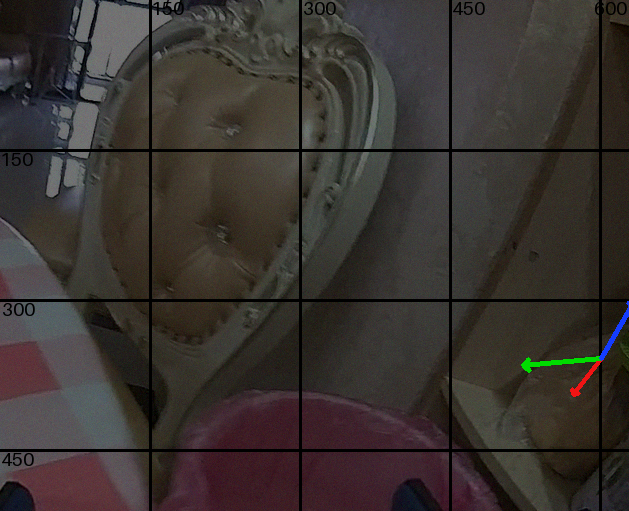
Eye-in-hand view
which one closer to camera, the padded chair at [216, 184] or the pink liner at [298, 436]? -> the pink liner
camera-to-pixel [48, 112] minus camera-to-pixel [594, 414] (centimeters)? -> 401.4 cm
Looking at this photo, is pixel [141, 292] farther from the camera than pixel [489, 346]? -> yes
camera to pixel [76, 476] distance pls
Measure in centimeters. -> 23.8 cm
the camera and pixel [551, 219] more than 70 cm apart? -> no
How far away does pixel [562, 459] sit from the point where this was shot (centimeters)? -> 37.2 cm
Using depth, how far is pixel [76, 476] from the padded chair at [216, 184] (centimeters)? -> 39.5 cm
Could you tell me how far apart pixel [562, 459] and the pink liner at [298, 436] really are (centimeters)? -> 23.3 cm
